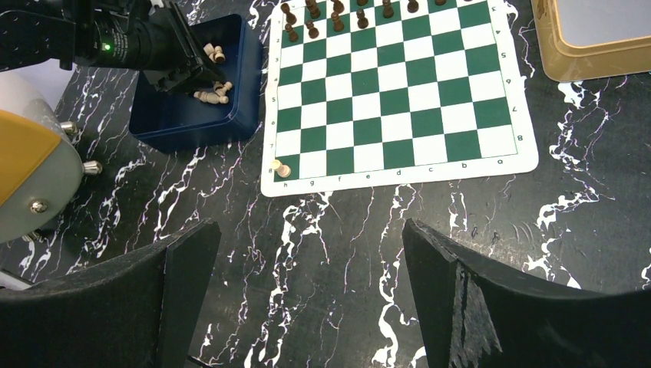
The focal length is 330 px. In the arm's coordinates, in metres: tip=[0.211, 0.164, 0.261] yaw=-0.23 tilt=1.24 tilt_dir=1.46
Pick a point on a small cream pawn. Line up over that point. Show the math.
Small cream pawn: at (281, 169)
Spot straight below the gripper: (391, 275)
Error right in the image ≈ -0.126 m
Error up in the image ≈ 0.134 m
Image right, in the arm's axes = (cos(yaw), sin(yaw)) = (cos(-0.23), sin(-0.23)) = (0.974, -0.228)
Image up, in the arm's axes = (-sin(yaw), cos(yaw)) = (0.228, 0.974)
Move = error right × image right + error up × image up = -0.126 × (0.974, -0.228) + 0.134 × (0.228, 0.974) = (-0.092, 0.159) m
Goal = tip + move = (0.211, 0.164) + (-0.092, 0.159) = (0.119, 0.323) m
Distance to move = √((-0.092)² + 0.159²) = 0.184 m
Lined up to begin with (within 0.02 m)? 0.184 ≥ 0.02, so no
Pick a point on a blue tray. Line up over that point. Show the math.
Blue tray: at (220, 126)
Spot straight below the gripper: (391, 275)
Error right in the image ≈ -0.207 m
Error up in the image ≈ 0.198 m
Image right, in the arm's axes = (cos(yaw), sin(yaw)) = (cos(-0.23), sin(-0.23)) = (0.974, -0.228)
Image up, in the arm's axes = (-sin(yaw), cos(yaw)) = (0.228, 0.974)
Move = error right × image right + error up × image up = -0.207 × (0.974, -0.228) + 0.198 × (0.228, 0.974) = (-0.156, 0.240) m
Goal = tip + move = (0.211, 0.164) + (-0.156, 0.240) = (0.055, 0.404) m
Distance to move = √((-0.156)² + 0.240²) = 0.286 m
Lined up to begin with (within 0.02 m)? 0.286 ≥ 0.02, so no
